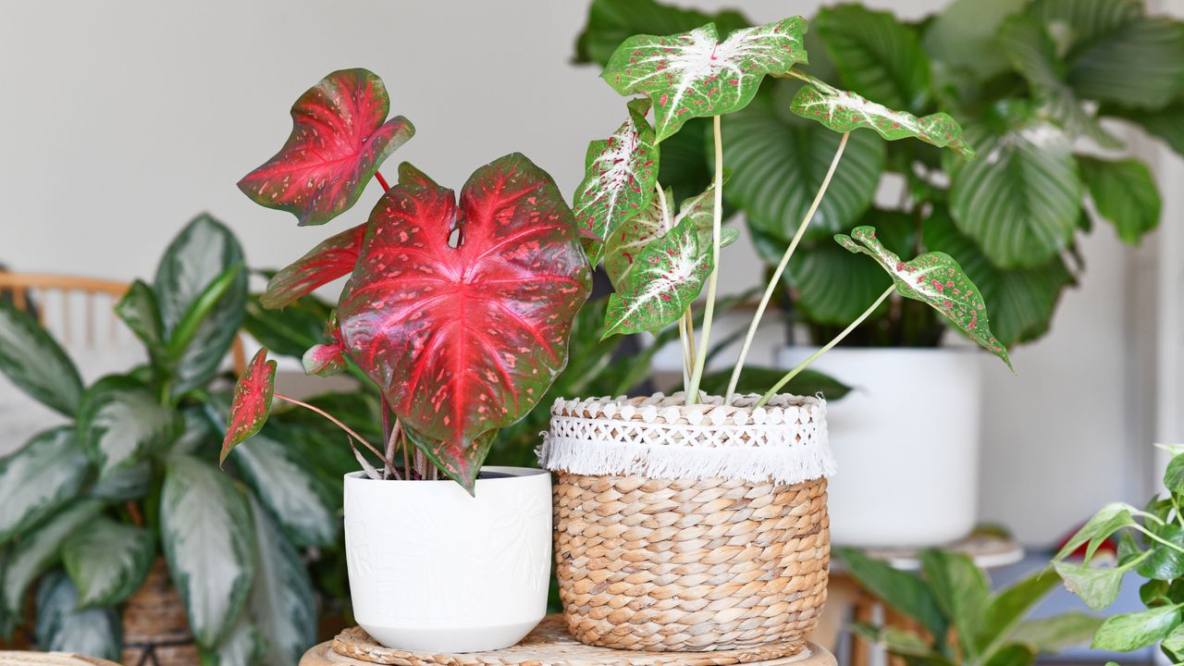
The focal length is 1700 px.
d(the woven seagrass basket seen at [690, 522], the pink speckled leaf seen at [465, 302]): 20.4 cm
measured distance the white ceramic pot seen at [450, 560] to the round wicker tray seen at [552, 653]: 9.7 cm
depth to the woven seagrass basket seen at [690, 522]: 110.0 cm
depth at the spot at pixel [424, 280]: 105.8 cm
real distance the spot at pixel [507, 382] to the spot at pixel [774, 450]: 18.9 cm
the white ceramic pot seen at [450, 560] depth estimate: 108.5 cm
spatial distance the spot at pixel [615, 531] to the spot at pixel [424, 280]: 21.0 cm
